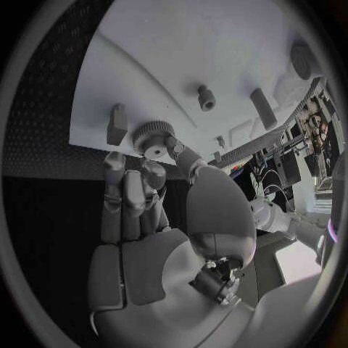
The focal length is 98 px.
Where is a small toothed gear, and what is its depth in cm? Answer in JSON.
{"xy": [154, 137], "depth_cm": 11.6}
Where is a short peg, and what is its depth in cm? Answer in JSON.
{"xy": [206, 97], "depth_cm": 6.2}
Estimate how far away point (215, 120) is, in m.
0.116
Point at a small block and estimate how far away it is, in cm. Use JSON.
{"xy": [116, 122], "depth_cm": 6.6}
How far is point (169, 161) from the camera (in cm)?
24.1
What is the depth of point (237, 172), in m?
1.596
